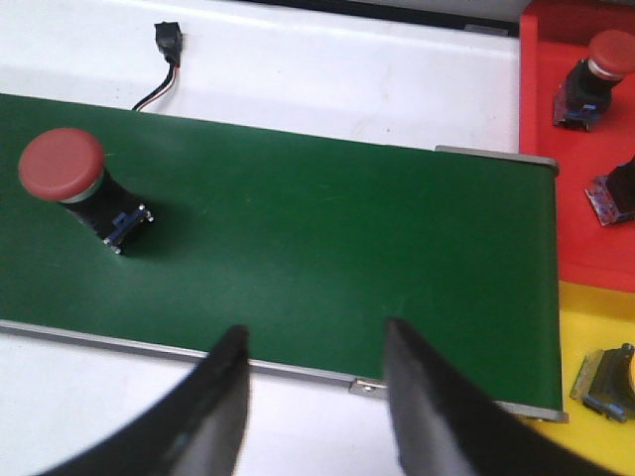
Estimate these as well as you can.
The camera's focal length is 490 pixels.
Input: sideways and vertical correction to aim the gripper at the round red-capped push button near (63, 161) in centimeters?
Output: left by 11.6 cm / up by 2.1 cm
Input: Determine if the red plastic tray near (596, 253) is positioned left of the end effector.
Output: nope
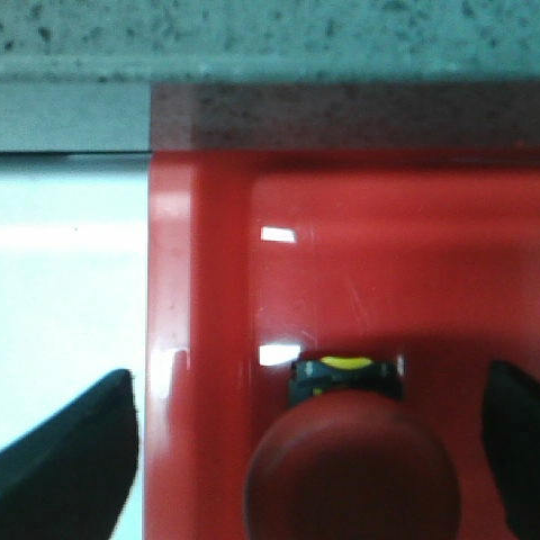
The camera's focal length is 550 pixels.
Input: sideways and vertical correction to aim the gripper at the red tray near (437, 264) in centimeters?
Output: right by 3.6 cm / up by 0.9 cm
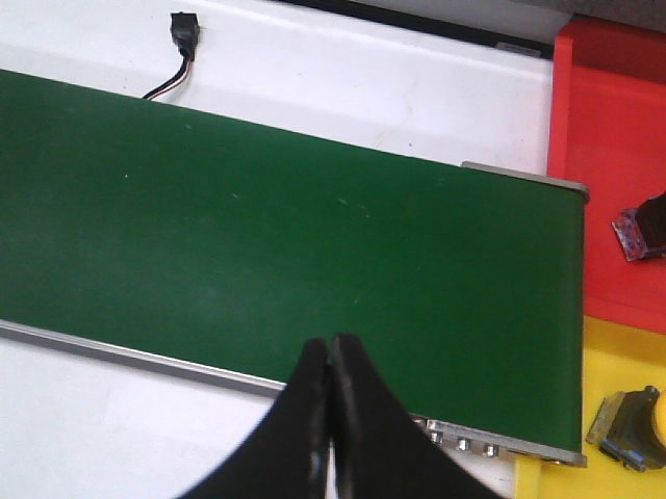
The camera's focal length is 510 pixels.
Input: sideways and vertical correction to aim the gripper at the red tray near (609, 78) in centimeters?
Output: right by 22.9 cm / up by 4.4 cm
